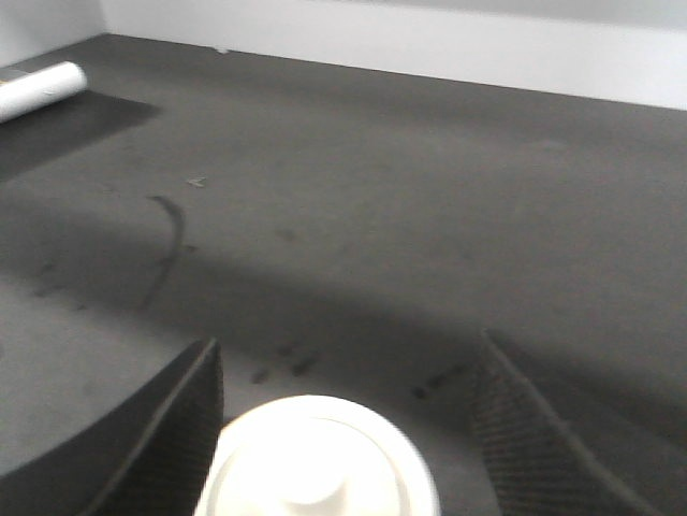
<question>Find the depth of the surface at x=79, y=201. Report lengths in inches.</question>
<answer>around 18.7 in</answer>
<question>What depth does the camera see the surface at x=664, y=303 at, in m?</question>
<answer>around 0.363 m</answer>
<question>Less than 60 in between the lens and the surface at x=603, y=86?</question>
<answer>yes</answer>
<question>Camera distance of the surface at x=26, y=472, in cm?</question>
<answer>around 6.7 cm</answer>
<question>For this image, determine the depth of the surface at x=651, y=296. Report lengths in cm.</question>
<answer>around 37.0 cm</answer>
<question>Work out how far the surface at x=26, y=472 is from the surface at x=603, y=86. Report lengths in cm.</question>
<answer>around 72.2 cm</answer>
